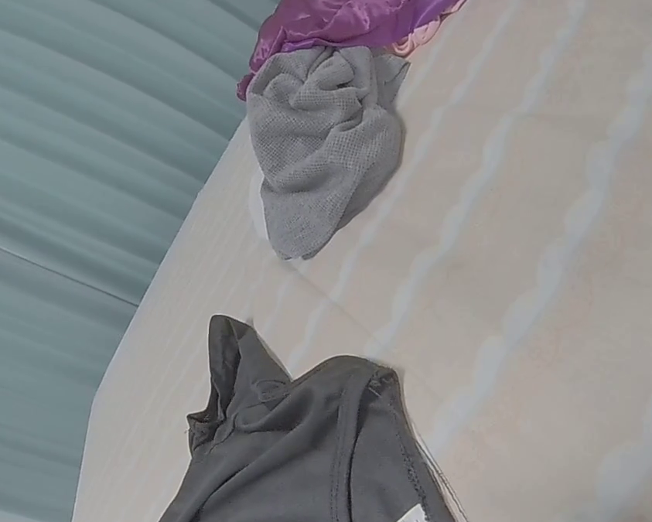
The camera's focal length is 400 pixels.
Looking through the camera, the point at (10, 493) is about 5 ft away.
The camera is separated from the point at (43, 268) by 5 ft.
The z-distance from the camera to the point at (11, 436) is 5 ft.
